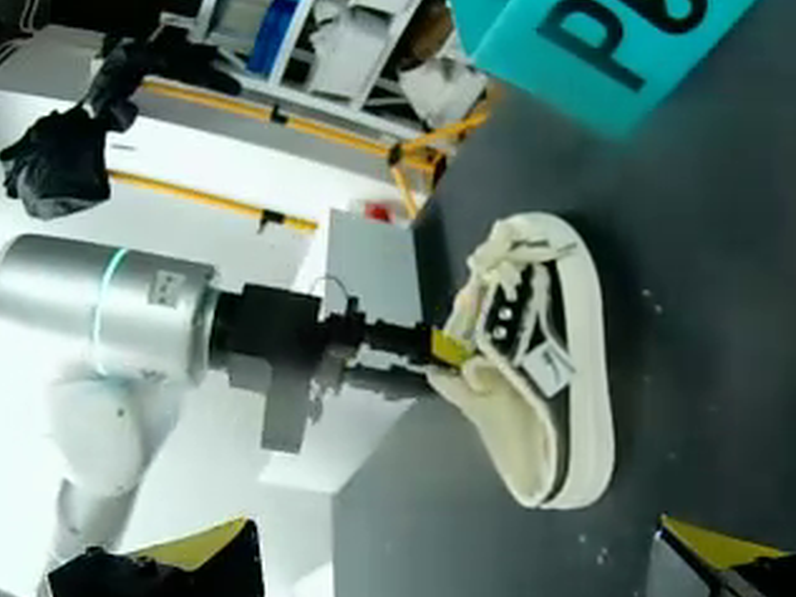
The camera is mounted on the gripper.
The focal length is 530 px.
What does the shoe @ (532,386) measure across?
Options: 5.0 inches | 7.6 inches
5.0 inches
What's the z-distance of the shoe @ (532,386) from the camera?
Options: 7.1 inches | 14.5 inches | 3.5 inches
14.5 inches
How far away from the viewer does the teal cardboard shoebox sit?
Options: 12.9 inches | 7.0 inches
12.9 inches
